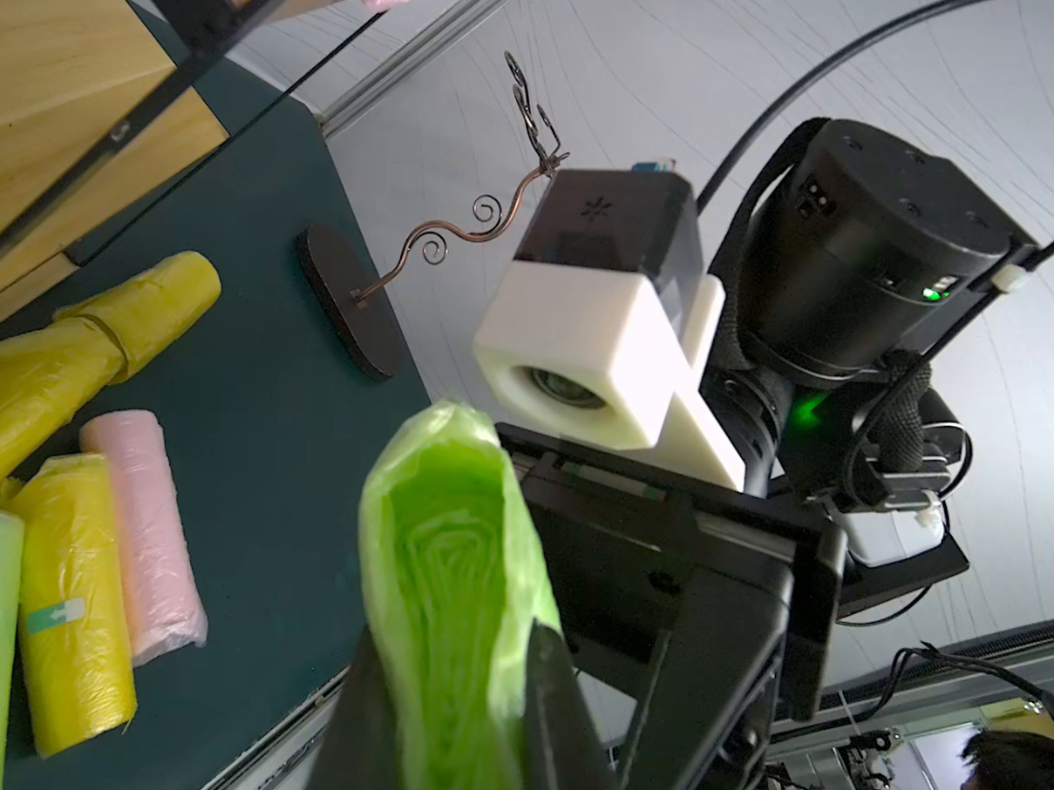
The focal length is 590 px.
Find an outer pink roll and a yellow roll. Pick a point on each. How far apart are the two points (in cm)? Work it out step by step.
Outer pink roll: at (127, 437), depth: about 38.9 cm
Yellow roll: at (75, 633), depth: about 30.9 cm
Offset across the image: about 8.6 cm
Depth offset = 38.9 - 30.9 = 8.0 cm
Distance = sqrt(offset across the image^2 + depth offset^2) = sqrt(8.6^2 + 8.0^2) = 11.7 cm
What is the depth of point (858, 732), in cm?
67.7
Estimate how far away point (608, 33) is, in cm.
85.5
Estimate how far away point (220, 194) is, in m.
0.662
